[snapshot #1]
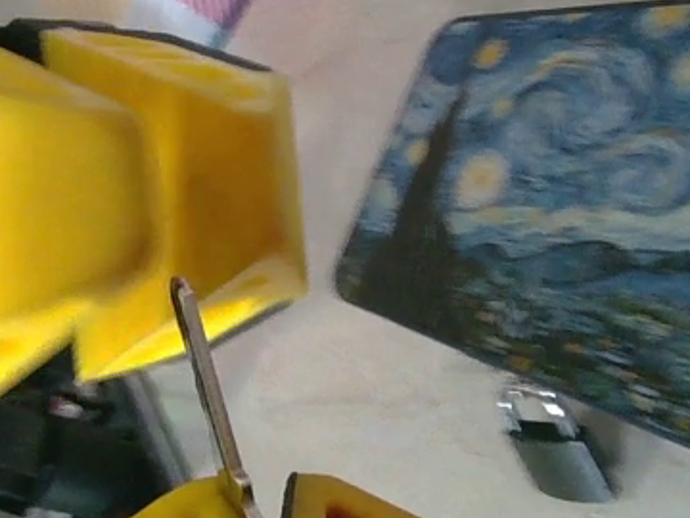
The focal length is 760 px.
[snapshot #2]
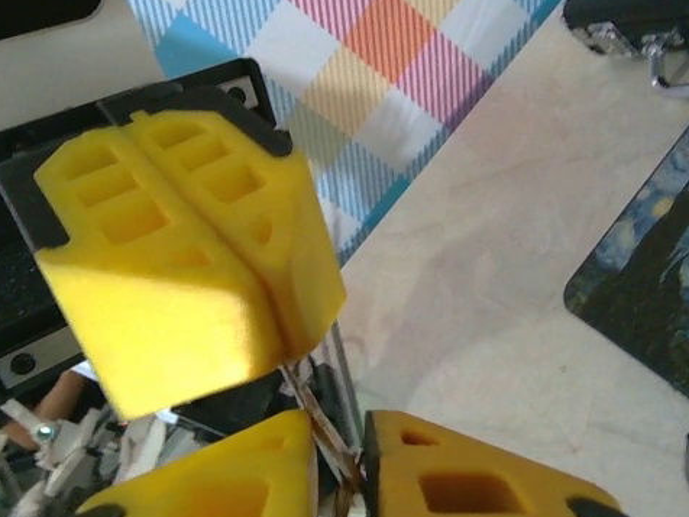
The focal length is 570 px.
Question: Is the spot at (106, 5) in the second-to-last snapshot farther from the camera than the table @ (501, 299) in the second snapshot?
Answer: Yes.

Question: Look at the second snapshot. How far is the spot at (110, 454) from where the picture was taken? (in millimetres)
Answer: 1312

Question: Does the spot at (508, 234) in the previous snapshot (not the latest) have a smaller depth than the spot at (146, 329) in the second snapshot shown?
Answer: No.

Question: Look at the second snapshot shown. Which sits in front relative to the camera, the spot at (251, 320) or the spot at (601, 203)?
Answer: spot at (251, 320)

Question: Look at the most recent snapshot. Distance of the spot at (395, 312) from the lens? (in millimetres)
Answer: 577

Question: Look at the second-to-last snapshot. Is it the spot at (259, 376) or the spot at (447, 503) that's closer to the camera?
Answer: spot at (447, 503)

